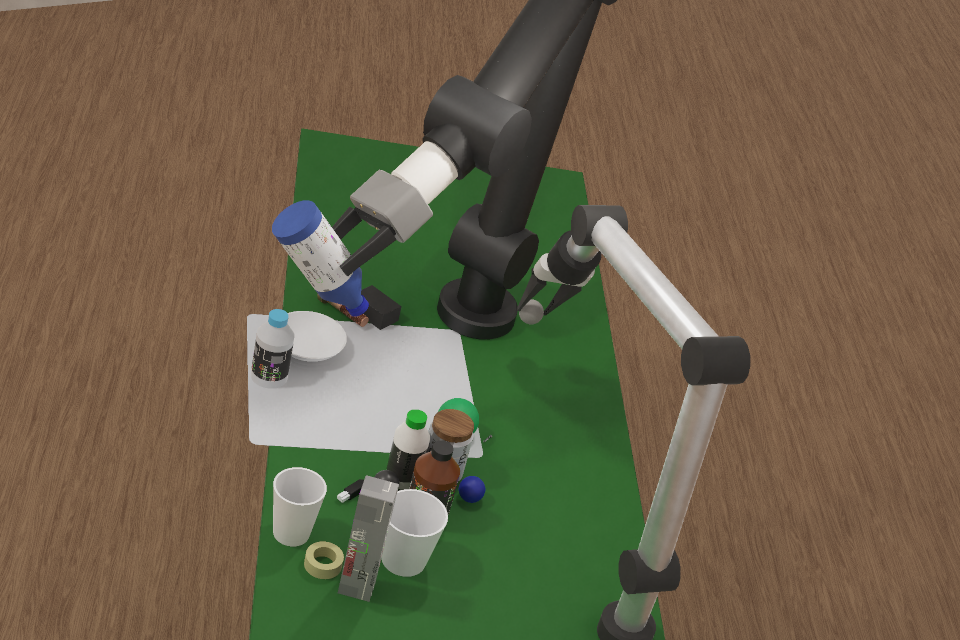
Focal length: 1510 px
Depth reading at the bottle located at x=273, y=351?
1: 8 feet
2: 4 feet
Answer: 1
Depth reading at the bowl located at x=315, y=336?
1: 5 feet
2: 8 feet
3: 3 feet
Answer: 2
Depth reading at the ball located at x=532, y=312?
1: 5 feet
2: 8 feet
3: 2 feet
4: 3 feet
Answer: 2
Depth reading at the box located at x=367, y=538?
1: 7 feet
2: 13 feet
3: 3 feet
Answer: 1
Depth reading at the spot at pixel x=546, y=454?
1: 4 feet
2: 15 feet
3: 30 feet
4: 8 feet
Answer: 4
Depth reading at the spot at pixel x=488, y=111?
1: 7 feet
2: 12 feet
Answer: 1
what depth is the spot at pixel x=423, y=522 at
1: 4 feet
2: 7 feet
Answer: 2
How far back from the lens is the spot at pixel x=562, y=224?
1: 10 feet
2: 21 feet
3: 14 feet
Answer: 1
